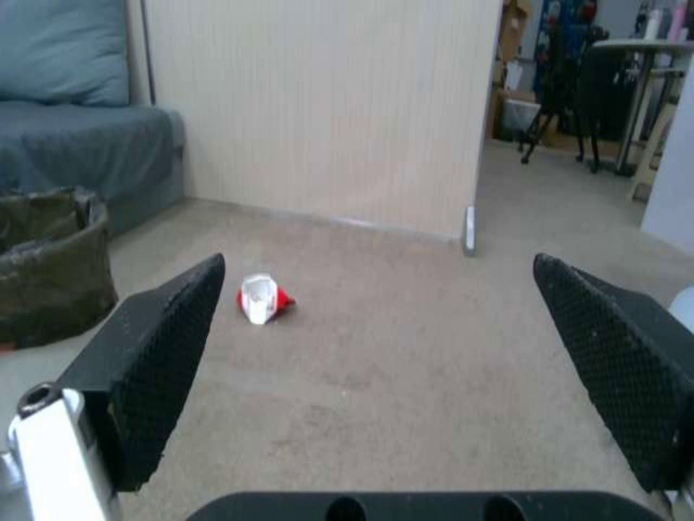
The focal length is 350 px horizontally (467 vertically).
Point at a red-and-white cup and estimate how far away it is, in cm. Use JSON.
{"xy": [262, 298], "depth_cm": 84.9}
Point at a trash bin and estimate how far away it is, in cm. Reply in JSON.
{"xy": [51, 261], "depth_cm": 47.2}
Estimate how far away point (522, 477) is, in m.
0.548
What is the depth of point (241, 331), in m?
0.807
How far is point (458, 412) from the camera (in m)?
0.652
